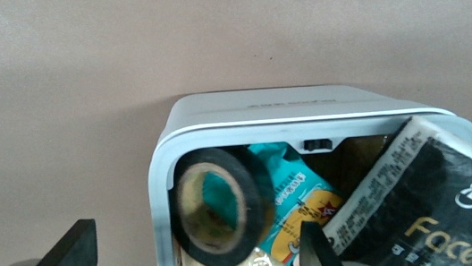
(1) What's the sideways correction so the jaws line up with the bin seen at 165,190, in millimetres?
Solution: Maybe 13 millimetres to the left.
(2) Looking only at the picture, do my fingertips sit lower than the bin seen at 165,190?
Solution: Yes.
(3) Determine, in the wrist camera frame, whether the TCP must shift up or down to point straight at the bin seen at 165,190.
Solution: Looks like up.
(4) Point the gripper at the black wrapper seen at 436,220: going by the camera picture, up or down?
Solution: Up, in the camera frame.
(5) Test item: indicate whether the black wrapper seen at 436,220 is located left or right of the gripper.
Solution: Hmm, right.
